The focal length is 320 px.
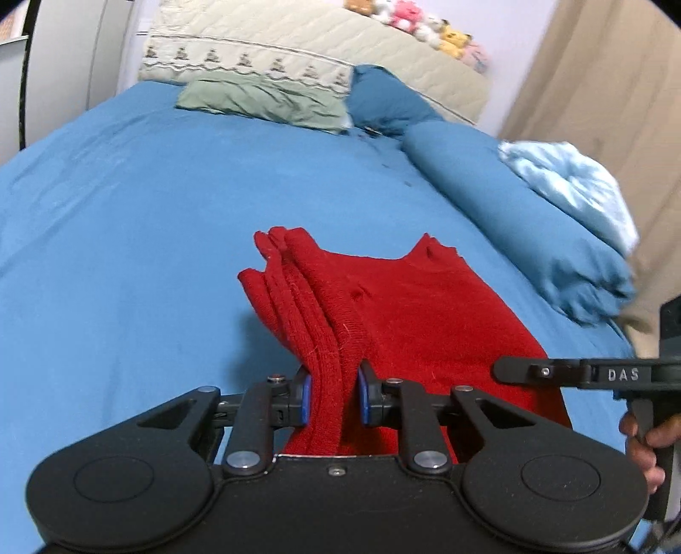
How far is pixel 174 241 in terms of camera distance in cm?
36.8

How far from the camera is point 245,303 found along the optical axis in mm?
338

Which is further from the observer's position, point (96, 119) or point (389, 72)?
point (389, 72)

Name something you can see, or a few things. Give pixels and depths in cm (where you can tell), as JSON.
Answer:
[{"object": "red knit garment", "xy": [408, 315]}, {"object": "blue bed sheet", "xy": [127, 255], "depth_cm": 31.9}]

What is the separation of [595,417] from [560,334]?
0.638 feet

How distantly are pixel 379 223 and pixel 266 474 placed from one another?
1.894 feet

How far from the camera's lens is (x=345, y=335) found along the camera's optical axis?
0.476 ft

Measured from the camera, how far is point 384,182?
0.797 meters

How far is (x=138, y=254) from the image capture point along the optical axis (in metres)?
0.329

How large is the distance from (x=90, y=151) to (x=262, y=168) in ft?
1.278

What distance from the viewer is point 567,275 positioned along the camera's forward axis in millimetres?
551

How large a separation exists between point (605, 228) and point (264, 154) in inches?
33.57

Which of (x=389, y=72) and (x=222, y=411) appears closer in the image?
(x=222, y=411)

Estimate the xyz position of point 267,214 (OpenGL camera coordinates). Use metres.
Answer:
(-0.113, 0.132, -0.487)

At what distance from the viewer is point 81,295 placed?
10.08 inches

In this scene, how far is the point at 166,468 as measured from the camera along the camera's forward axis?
0.052 m

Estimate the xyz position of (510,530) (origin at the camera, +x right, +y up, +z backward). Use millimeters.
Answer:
(29, -39, -36)

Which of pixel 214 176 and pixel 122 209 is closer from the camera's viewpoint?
pixel 122 209
